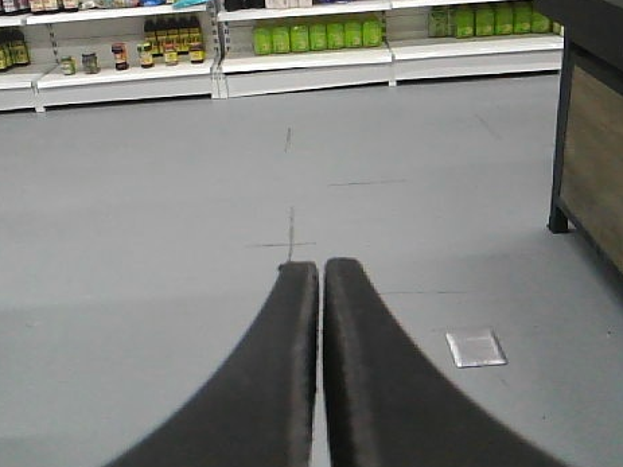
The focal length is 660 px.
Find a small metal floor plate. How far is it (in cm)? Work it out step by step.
Location: (475, 346)
Opposite edges: (451, 350), (499, 346)
Apparent size = sqrt((499 - 451)**2 + (350 - 346)**2) = 48 px
True size ~ 11.1 cm
Depth = focal length * true size / apparent size = 660 * 11.1 / 48 = 152.6 cm
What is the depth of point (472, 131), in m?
2.816
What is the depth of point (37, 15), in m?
3.400
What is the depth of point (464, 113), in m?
3.015
